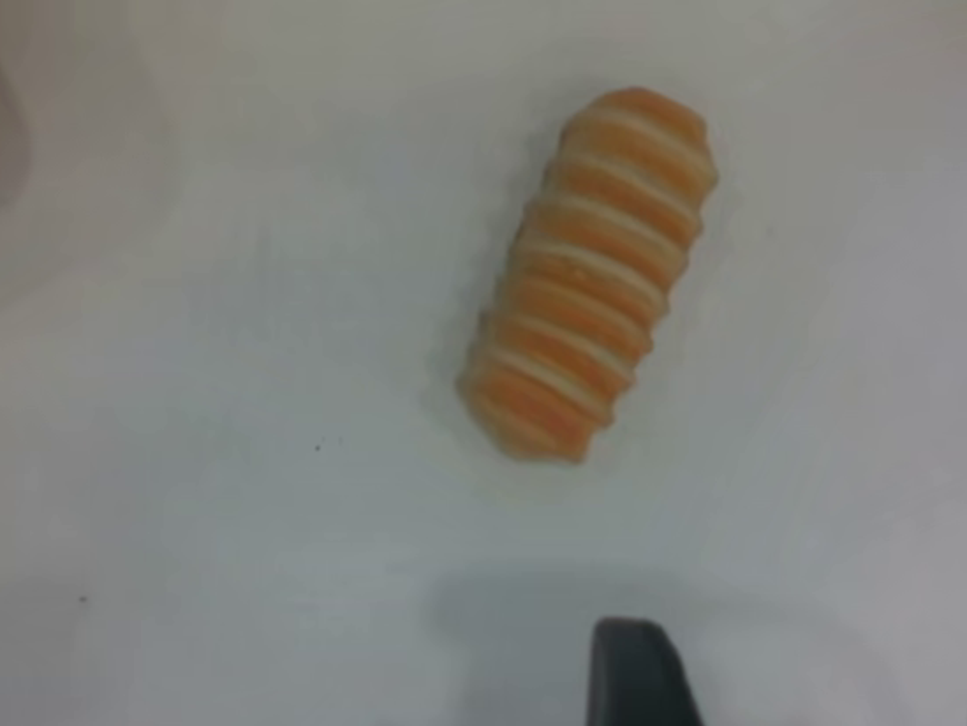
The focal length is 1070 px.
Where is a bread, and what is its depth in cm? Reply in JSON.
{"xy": [612, 228], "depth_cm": 38.4}
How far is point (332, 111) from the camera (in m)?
0.43
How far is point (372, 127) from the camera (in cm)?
43.1
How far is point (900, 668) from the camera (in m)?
0.41
